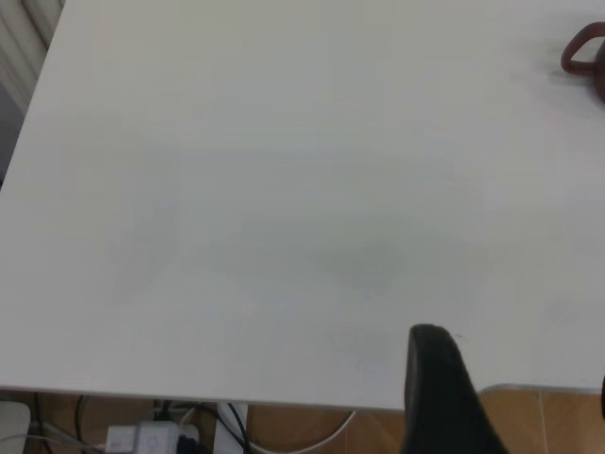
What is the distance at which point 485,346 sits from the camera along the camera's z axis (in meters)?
0.467

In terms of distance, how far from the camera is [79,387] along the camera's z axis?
0.455 m

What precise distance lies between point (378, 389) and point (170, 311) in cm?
18.1

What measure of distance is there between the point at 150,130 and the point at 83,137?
0.208 ft

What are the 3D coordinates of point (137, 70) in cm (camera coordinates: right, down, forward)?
(-17.4, -16.6, 59.1)

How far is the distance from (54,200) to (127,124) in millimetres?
99

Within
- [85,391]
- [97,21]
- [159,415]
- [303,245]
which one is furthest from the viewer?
[159,415]

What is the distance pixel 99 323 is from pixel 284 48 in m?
0.326

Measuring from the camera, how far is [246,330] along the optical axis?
47.4 cm

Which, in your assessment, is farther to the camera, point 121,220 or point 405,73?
point 405,73

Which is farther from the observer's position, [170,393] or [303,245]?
[303,245]

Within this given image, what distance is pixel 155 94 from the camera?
0.578 m

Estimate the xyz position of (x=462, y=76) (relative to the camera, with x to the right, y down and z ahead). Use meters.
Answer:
(0.154, -0.158, 0.584)

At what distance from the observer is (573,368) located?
1.506 feet

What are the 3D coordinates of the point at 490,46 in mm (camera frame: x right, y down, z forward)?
(186, -192, 599)

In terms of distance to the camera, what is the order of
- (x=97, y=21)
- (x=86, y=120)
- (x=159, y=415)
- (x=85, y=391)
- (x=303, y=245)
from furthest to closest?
(x=159, y=415), (x=97, y=21), (x=86, y=120), (x=303, y=245), (x=85, y=391)

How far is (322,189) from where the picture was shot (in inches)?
20.86

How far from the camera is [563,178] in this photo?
0.532m

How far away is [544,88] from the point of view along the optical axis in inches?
22.67

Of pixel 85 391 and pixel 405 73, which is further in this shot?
pixel 405 73

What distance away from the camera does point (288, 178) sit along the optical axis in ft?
1.757

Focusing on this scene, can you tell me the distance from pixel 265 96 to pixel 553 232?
29.8cm

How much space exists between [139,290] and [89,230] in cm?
7.7
